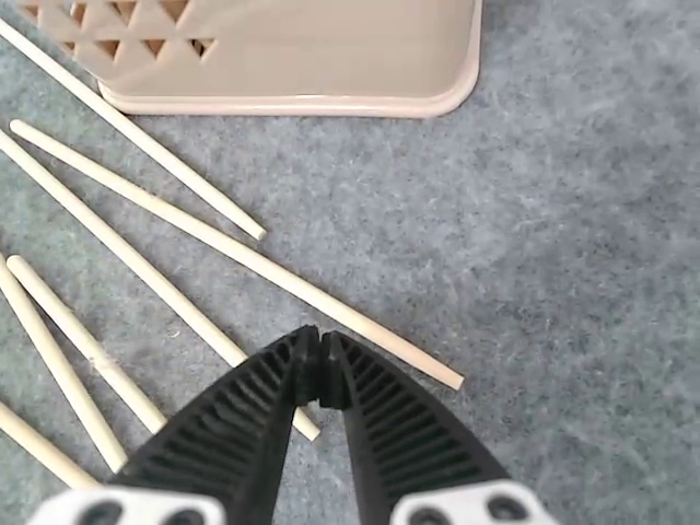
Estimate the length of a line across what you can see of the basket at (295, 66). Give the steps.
True size: about 13.5 cm
Opposite edges: (73, 59), (478, 59)
Apparent size = 478 - 73 = 405 px
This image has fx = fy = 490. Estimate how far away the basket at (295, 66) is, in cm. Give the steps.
Depth = focal length * true size / apparent size = 490 * 13.5 / 405 = 16.3 cm
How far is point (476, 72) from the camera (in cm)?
16.7
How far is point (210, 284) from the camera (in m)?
0.167
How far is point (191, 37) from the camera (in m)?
0.148
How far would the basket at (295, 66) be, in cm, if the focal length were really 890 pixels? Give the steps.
Depth = focal length * true size / apparent size = 890 * 13.5 / 405 = 29.7 cm
